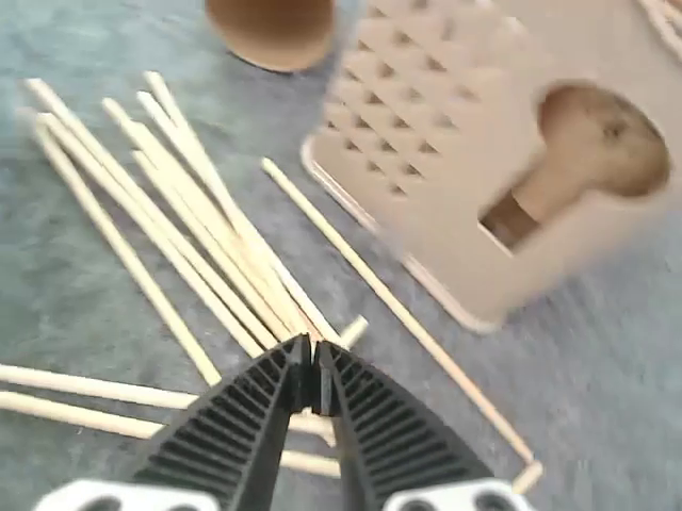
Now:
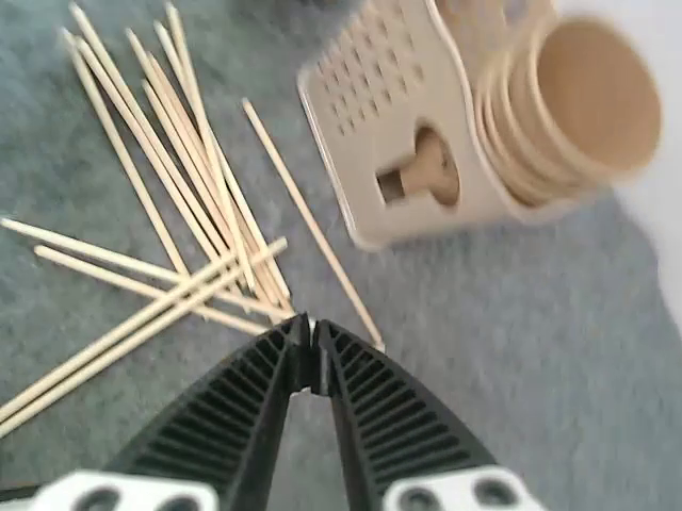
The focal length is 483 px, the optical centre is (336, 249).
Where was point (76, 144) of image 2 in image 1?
[49, 240]
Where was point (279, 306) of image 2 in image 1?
hidden
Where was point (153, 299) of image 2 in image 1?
hidden
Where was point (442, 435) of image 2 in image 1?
on the gripper
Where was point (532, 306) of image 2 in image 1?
out of view
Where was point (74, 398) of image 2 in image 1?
out of view
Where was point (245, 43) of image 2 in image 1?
[252, 100]
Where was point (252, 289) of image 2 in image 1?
hidden
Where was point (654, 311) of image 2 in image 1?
out of view
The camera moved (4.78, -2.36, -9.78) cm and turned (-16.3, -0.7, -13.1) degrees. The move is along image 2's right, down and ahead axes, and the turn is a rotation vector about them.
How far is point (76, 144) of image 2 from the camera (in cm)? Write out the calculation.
In image 1: (49, 240)
Lens distortion: small
Without the rotation = (49, 240) rotated by (16.3, 0.7, 13.1) degrees = (64, 30)
Parallax in y = 30 - 144 = -114 px
Pixels from centre = 30 - 249 = -219 px
Depth = (focal length * move down - pixels from centre * move ahead) / parallax = (483 * (-2.36) - (-219) * (-9.78)) / (-114) = (-1139.88 - 2141.82) / (-114) = -3281.7 / (-114) = 28.8 cm
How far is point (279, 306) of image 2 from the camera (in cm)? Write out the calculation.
In image 1: hidden, so can't triangulate
Depth ~ 32.5 cm
